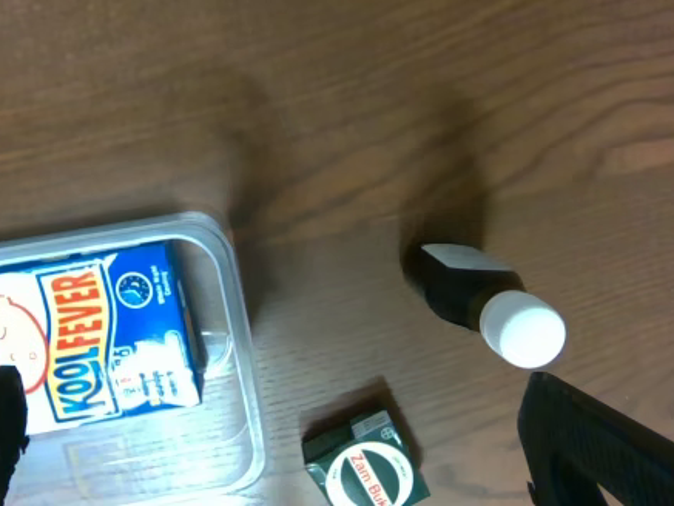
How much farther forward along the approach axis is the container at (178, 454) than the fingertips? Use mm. roughly 178 millimeters
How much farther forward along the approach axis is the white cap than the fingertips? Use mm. roughly 108 millimeters
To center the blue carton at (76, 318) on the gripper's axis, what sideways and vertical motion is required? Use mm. left by 116 millimeters; down by 100 millimeters
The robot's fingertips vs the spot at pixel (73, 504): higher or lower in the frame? higher
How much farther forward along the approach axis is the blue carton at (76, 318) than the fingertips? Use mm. roughly 172 millimeters
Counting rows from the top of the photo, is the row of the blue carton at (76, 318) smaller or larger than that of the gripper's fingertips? smaller
